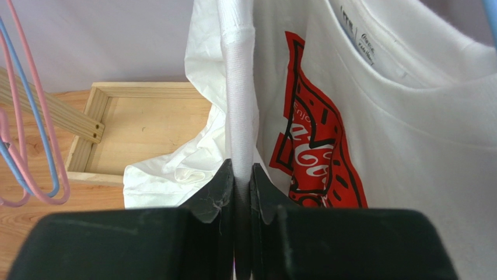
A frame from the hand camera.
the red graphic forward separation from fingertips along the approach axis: 11.2 centimetres.
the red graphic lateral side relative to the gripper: Right.
